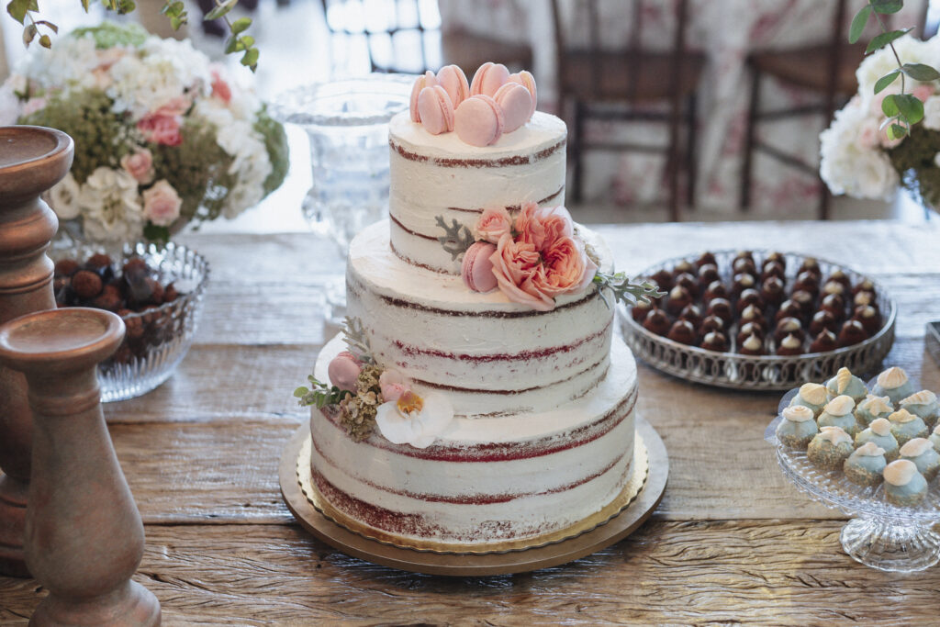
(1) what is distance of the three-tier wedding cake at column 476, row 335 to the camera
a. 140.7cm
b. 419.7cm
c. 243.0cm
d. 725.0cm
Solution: a
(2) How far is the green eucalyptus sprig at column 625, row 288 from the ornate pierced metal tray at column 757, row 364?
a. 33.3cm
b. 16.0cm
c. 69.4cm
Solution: a
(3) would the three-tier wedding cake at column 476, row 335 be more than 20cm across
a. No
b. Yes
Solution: b
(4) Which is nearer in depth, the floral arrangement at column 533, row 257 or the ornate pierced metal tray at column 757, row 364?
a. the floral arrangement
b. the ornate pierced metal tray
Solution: a
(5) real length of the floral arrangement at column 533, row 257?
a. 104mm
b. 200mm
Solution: b
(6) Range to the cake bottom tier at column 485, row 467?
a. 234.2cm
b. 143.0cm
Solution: b
